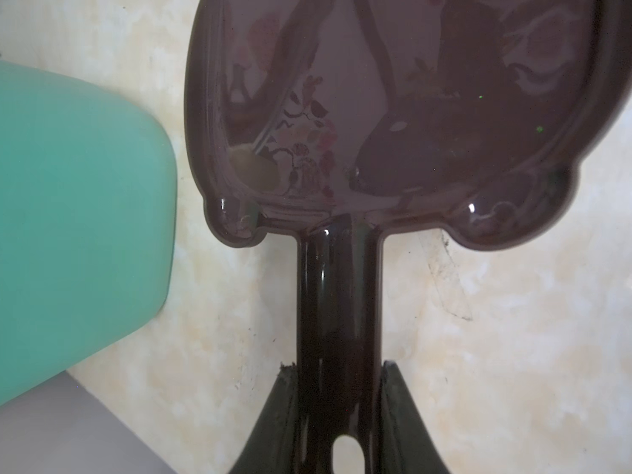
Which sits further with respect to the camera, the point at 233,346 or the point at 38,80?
the point at 233,346

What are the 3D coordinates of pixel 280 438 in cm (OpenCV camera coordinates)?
(-0.7, 4.0, 6.4)

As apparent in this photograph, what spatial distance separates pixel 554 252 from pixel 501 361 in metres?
0.055

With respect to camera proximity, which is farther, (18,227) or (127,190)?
(127,190)

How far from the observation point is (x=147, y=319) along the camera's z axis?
0.259 m

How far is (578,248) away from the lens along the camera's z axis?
0.361 feet

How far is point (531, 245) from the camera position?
0.118 m

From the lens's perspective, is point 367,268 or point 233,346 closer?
point 367,268

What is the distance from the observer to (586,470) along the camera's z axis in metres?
0.126

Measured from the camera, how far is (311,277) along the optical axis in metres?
0.088

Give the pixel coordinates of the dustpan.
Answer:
(407,89)

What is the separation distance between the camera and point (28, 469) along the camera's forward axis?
37.7cm

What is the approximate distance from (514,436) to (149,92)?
31.2cm

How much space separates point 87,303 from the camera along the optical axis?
7.79 inches

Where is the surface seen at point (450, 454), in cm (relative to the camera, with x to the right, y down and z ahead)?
(7.5, 11.1, 15.8)

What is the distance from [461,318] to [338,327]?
8.6 centimetres

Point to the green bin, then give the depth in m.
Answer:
(32, 199), 0.154 m

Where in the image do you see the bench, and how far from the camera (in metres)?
(496, 331), 0.132 metres

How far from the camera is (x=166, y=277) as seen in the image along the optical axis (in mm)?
254
